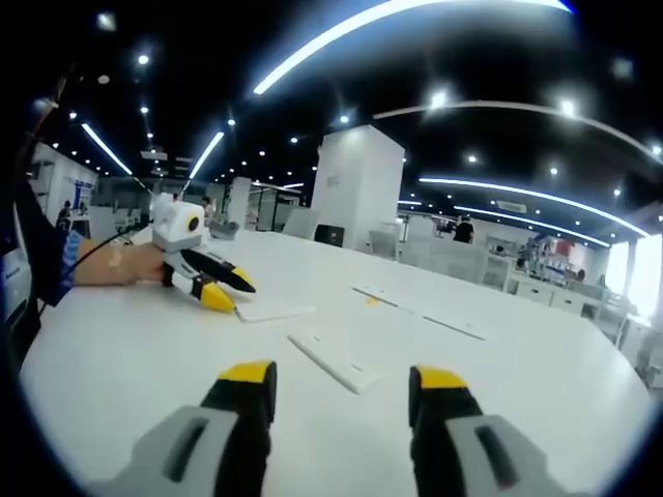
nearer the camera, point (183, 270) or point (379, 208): Point (183, 270).
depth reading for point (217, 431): 4.6 cm.
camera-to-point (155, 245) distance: 24.0 cm.
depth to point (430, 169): 375.8 cm.
